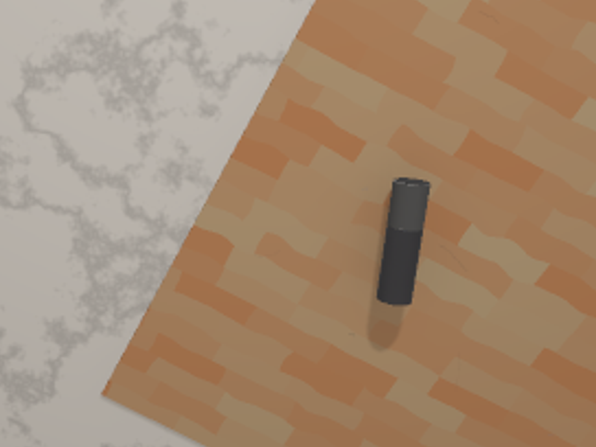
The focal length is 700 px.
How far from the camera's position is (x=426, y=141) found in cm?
38.3

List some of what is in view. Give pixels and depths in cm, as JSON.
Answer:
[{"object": "battery", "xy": [402, 239], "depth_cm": 37.6}]

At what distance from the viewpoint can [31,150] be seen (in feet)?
1.186

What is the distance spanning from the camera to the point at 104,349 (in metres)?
0.395

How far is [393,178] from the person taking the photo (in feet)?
1.266

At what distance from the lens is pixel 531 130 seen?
38.7cm

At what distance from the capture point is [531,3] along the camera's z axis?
37.1 centimetres

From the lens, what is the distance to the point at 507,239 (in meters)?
0.401

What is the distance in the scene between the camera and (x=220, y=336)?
15.70 inches
